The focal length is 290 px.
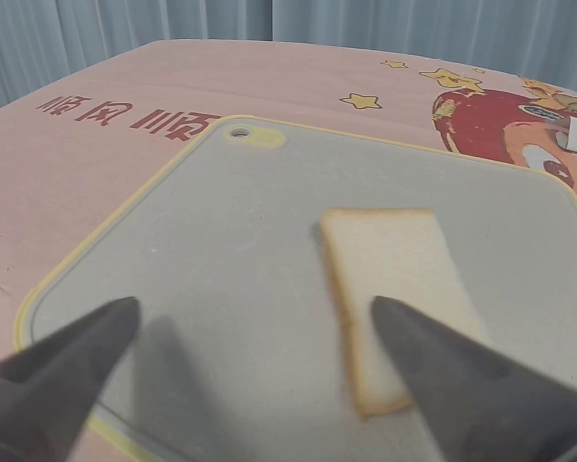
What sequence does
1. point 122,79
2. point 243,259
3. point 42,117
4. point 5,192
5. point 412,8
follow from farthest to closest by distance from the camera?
point 412,8, point 122,79, point 42,117, point 5,192, point 243,259

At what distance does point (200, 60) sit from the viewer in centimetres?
34.0

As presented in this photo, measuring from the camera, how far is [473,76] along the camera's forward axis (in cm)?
32.0

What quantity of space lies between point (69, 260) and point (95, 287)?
0.023 metres

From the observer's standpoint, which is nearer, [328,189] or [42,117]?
[328,189]

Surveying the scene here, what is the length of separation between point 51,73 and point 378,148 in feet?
6.548

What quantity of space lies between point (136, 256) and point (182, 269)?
0.90 inches

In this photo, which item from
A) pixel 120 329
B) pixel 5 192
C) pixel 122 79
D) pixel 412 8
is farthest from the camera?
pixel 412 8

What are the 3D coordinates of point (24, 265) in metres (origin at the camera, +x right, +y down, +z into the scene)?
(-0.123, 0.024, 0.109)

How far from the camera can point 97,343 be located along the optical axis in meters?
0.077

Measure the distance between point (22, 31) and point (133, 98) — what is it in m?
1.957

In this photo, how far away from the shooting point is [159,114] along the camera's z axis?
0.716 ft

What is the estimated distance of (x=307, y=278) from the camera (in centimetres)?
11.6

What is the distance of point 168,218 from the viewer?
135 millimetres

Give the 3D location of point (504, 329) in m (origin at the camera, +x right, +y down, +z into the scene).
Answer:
(0.081, 0.041, 0.099)

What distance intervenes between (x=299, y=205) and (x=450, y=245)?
0.241 ft

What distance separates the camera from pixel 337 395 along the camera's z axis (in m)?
0.087

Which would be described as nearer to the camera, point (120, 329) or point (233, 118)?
point (120, 329)

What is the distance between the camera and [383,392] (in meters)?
0.085

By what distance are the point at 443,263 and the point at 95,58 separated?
1.644 m

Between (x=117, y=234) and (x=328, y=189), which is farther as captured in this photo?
(x=328, y=189)

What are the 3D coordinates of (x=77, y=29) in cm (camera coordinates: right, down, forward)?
(-105.1, -95.0, 98.3)

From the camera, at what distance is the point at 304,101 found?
0.779ft
